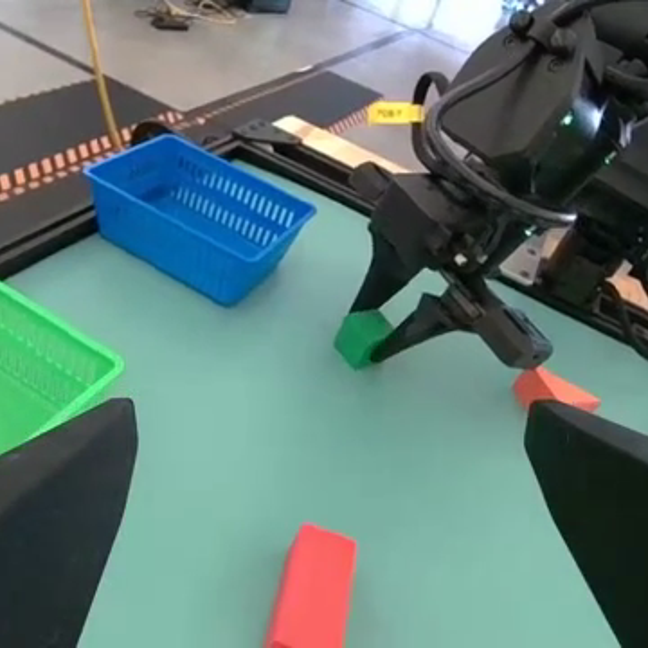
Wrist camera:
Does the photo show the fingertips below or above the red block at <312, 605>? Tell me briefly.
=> In the photo, the fingertips are above the red block at <312, 605>.
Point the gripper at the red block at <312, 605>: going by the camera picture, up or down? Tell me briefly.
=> Looks like down.
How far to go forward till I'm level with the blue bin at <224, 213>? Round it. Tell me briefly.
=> The blue bin is 0.43m ahead.
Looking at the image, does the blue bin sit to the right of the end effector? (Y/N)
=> N.
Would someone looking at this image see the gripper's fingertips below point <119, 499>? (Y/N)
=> N.
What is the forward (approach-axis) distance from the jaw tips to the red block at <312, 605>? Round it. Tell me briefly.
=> About 0.11m along the axis.
